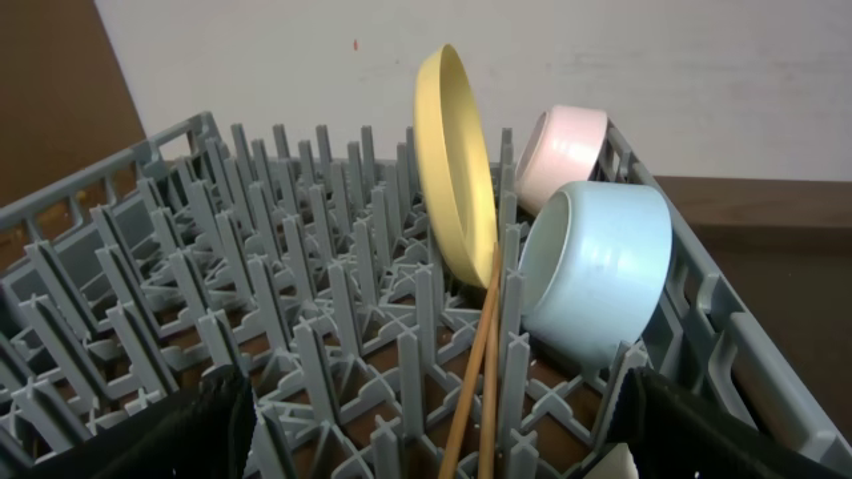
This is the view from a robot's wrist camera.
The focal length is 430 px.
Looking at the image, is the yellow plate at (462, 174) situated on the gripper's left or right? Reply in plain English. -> Right, judging by the image.
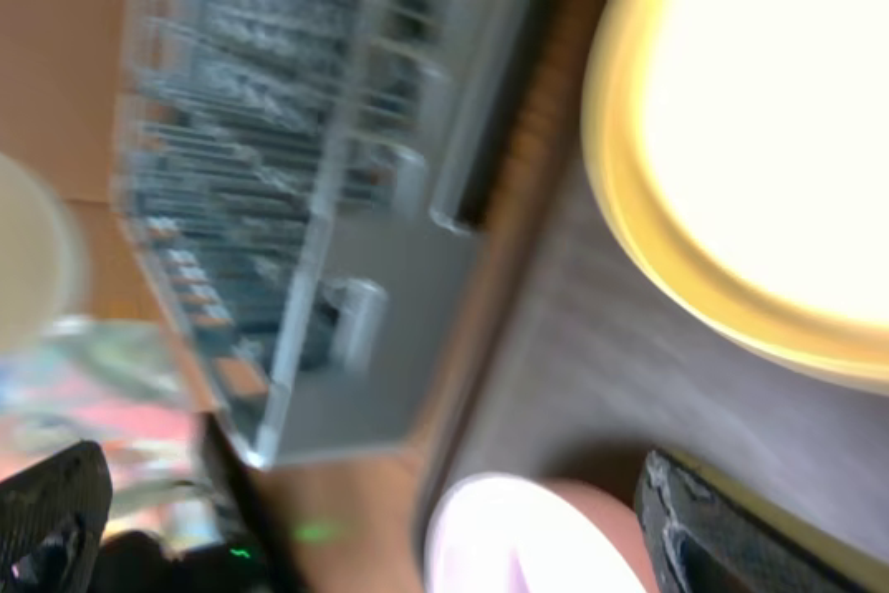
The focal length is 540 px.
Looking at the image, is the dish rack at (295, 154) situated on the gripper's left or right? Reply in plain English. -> Left, judging by the image.
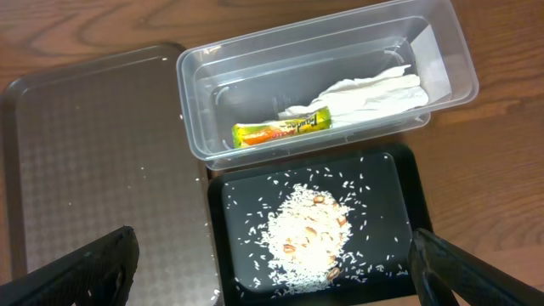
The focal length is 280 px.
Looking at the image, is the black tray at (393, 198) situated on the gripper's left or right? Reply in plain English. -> Right, judging by the image.
